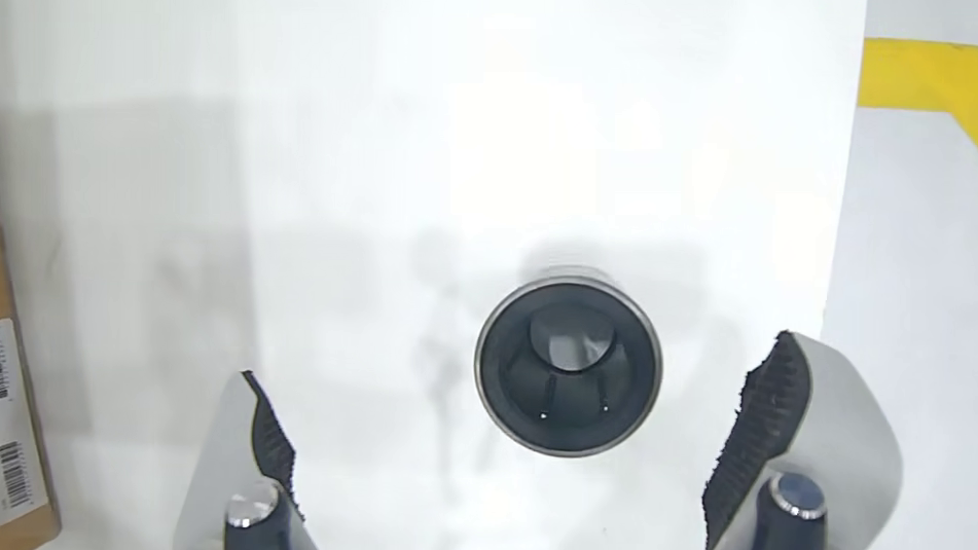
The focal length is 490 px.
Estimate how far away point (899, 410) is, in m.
0.77
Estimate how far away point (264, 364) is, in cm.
22.0
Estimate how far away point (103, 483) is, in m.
0.24
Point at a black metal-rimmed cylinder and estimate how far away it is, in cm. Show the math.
Location: (568, 381)
Endpoints: (503, 302), (633, 432)
Apparent size = √((633 − 503)² + (432 − 302)²) = 184 px
Real size ≈ 4.9 cm
Distance = focal length × real size ÷ apparent size = 490 × 4.9 ÷ 184 = 13.0 cm
